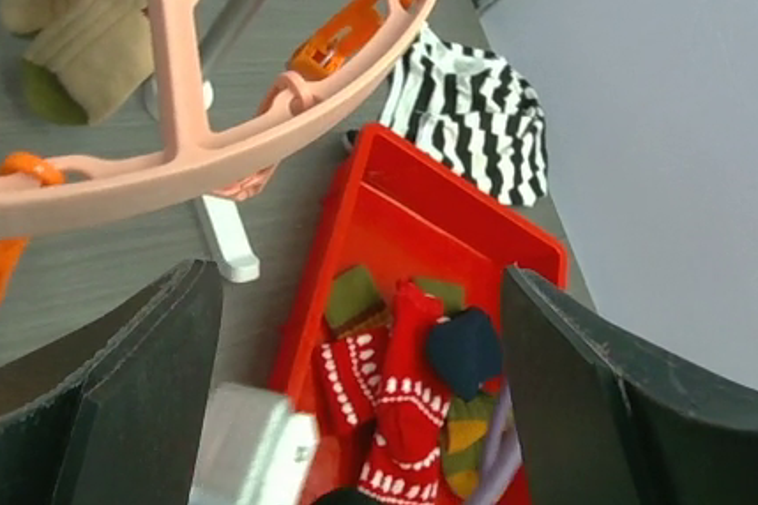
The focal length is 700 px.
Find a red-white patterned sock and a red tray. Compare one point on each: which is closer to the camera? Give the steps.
Red-white patterned sock: pixel (347, 364), depth ≈ 62.9 cm
Red tray: pixel (401, 218), depth ≈ 77.2 cm
Compare the depths: 62.9 < 77.2
Closer: red-white patterned sock
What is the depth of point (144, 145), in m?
0.624
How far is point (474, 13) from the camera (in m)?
1.022
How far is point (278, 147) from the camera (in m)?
0.189
